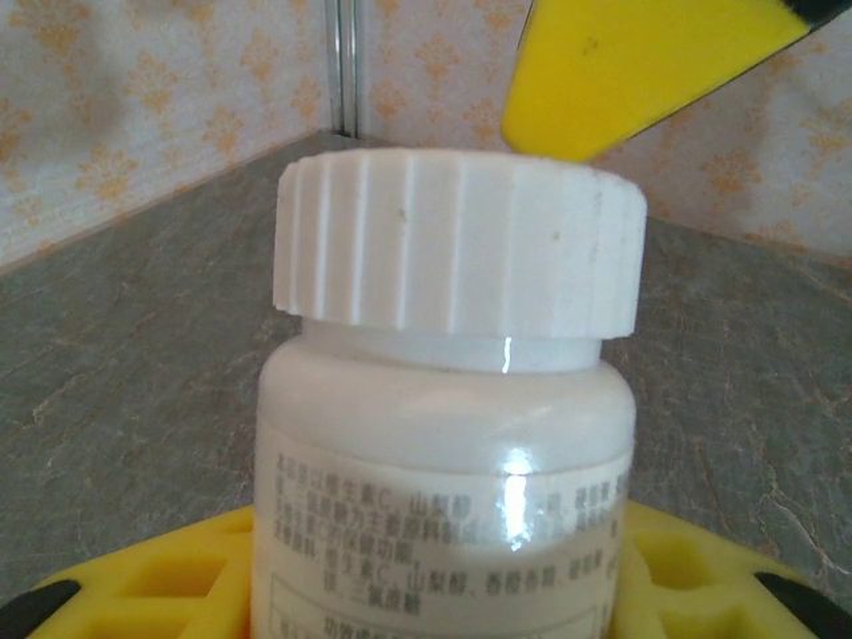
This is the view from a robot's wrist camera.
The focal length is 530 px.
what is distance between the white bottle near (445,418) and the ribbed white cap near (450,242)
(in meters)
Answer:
~0.018 m.
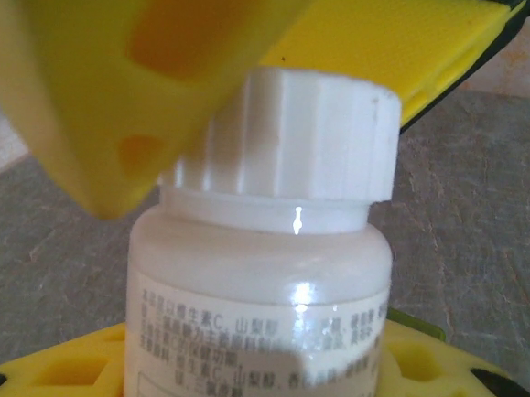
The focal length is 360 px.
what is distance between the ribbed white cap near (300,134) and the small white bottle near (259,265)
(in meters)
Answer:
~0.019 m.
